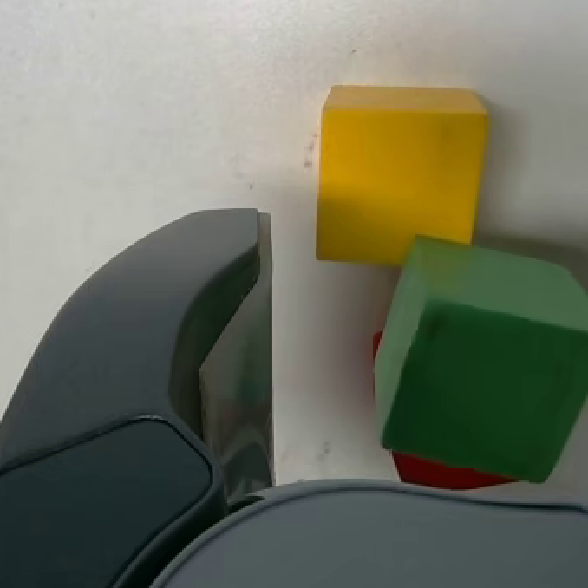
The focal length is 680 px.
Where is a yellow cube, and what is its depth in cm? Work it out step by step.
Pixel: (403, 150)
Endpoints: (319, 171), (478, 179)
Apparent span = √((478 − 319)² + (179 − 171)²) = 159 px
Real span ≈ 3.8 cm
Depth = focal length × real span ÷ apparent span = 680 × 3.8 ÷ 159 = 16.3 cm
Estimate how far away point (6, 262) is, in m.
0.244
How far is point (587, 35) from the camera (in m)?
0.180
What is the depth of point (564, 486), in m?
0.246
